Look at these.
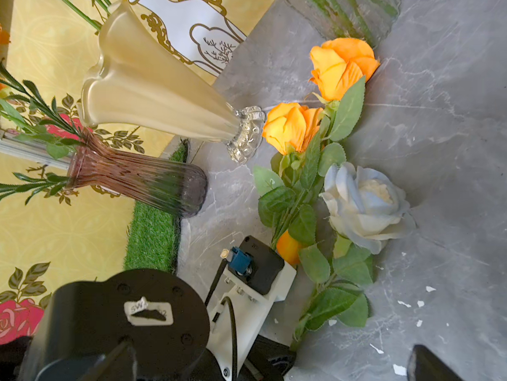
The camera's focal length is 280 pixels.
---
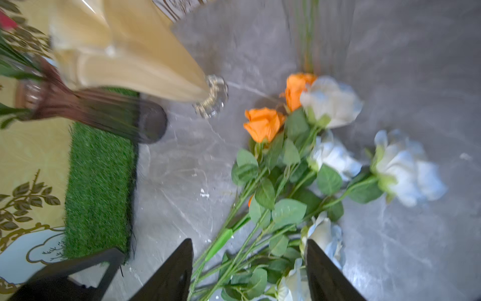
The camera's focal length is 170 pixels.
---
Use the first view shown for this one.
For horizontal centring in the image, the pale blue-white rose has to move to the left.
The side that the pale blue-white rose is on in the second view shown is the right.
